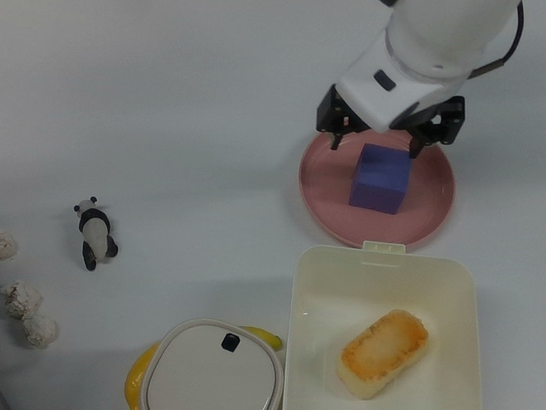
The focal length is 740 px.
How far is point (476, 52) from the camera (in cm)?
62.3
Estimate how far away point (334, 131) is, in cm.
80.9
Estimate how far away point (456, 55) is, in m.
0.611
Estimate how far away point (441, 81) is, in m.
0.643
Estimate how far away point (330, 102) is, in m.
0.762
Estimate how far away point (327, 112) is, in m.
0.772
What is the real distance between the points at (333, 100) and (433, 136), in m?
0.132
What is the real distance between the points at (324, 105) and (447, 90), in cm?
16.5
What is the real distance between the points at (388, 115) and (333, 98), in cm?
12.2
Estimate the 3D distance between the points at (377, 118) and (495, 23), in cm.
12.4
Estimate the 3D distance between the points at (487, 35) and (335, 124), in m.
0.241
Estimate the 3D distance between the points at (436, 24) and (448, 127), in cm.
21.8
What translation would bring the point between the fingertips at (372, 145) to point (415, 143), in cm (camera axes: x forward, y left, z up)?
-1.9, -4.4, 0.0
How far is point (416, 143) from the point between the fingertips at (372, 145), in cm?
4.9
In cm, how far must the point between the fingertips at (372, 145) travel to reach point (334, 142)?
5.2
